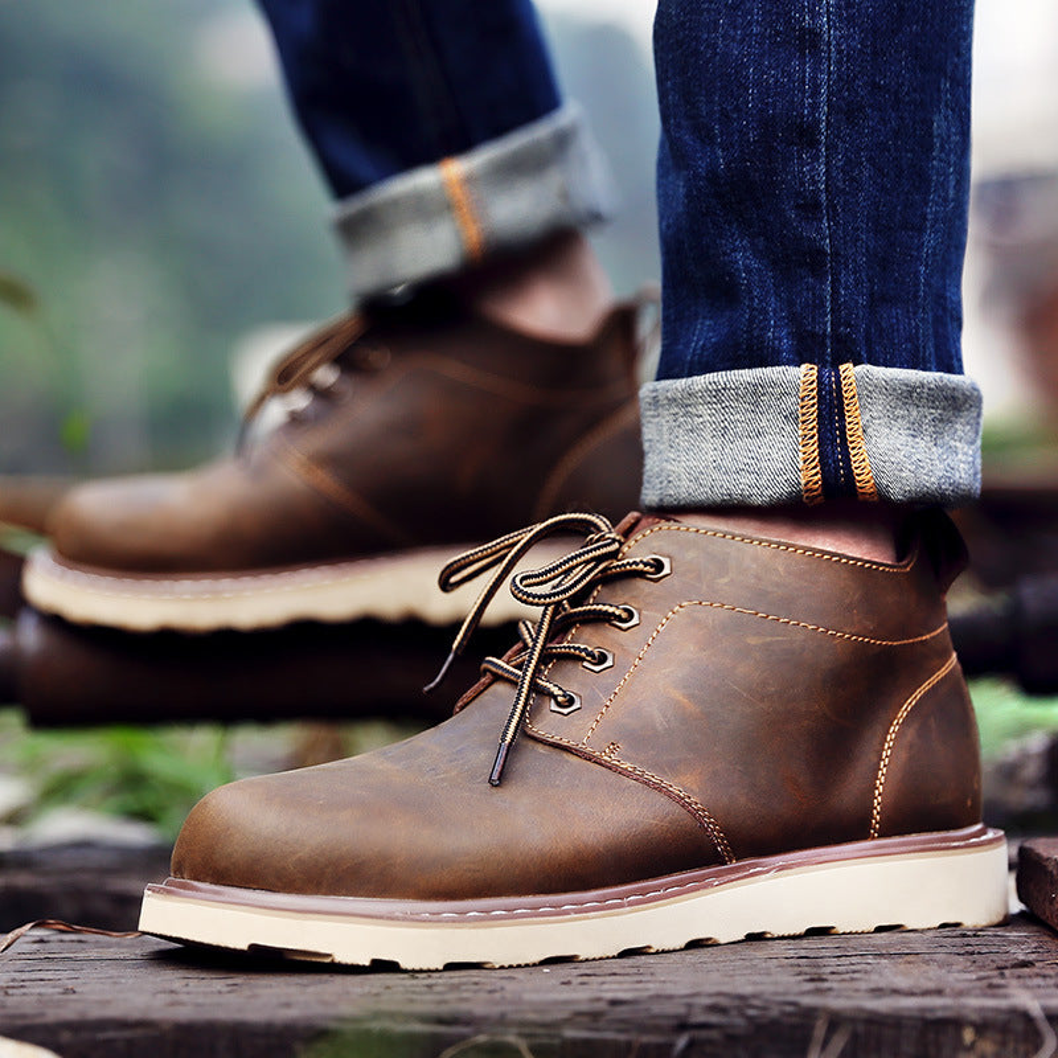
Operator: Need the bigger of the cuffed denim hem at pixel (x=810, y=438) and the brown leather boot at pixel (x=631, y=774).
A. the cuffed denim hem B. the brown leather boot
Robot: B
Operator: What is the maximum extent of the cream rubber sole at pixel (x=610, y=913)?
A. 7 inches B. 11 inches
Robot: B
